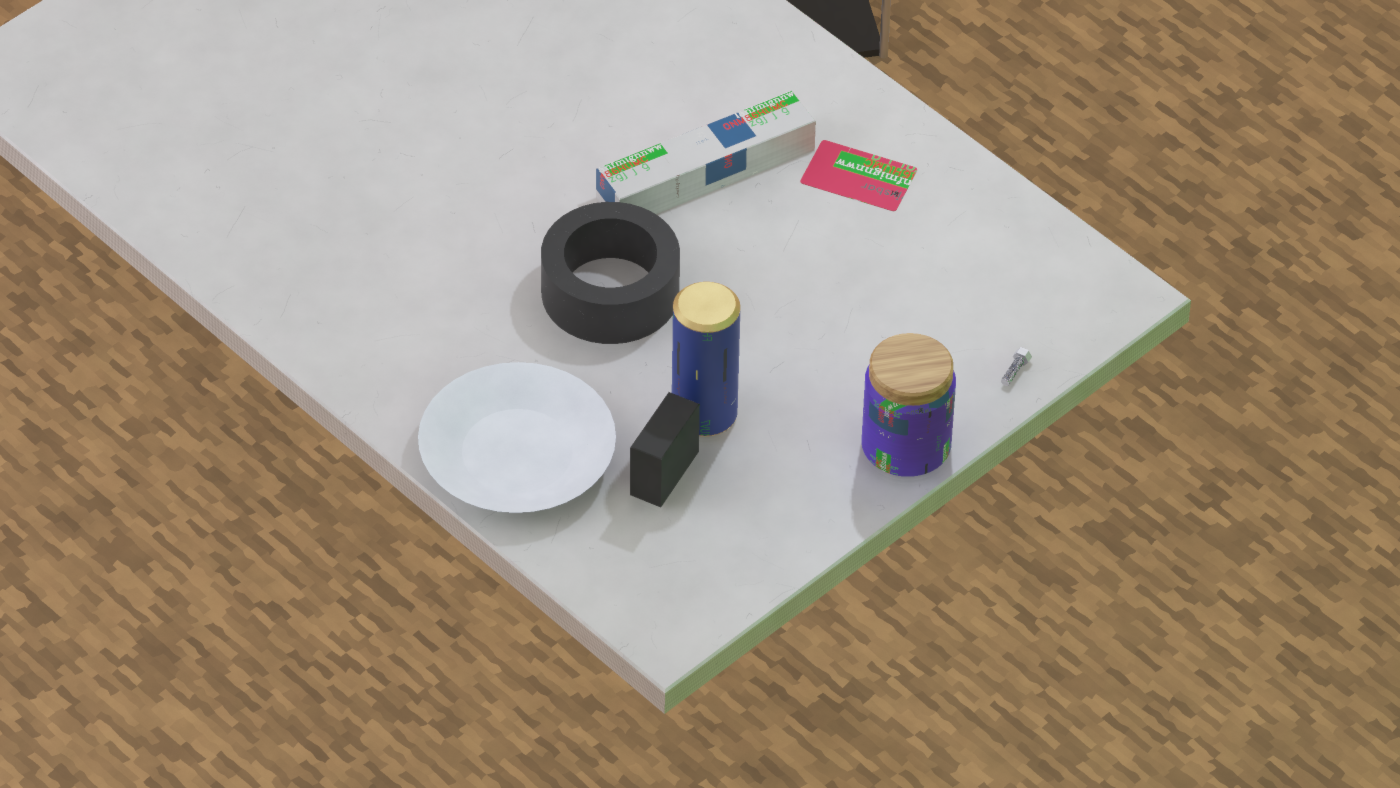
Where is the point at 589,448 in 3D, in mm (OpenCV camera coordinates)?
(-88, 43, 4309)

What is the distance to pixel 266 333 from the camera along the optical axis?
439.9cm

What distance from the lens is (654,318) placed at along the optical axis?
439.3cm

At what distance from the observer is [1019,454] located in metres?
5.407

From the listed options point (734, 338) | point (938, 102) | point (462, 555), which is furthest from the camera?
point (938, 102)

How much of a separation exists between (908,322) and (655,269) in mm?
213

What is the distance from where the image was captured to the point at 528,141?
14.908 feet

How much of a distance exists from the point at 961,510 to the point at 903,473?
106.6 centimetres

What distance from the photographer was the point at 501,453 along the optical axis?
431.4cm

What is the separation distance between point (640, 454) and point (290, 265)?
384mm

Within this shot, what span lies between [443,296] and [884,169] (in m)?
0.392

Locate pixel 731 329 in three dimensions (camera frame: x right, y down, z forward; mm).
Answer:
(25, -51, 4244)

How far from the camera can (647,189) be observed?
4462 millimetres

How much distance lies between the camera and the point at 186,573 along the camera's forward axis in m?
5.293

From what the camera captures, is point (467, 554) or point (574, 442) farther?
point (467, 554)

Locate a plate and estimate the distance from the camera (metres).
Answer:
(516,437), 4.325 metres

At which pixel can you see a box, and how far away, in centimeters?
[710, 156], 448.5 centimeters

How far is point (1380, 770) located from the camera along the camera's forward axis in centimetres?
515.5

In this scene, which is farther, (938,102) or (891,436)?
(938,102)
